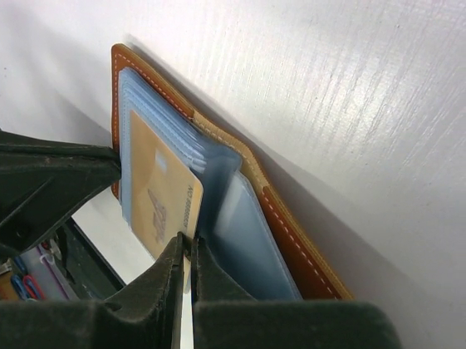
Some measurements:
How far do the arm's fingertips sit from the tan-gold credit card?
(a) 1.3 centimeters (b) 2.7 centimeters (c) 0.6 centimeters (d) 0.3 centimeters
b

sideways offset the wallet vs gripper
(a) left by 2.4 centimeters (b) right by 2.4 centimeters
b

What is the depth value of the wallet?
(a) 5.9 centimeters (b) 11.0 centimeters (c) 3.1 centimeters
b

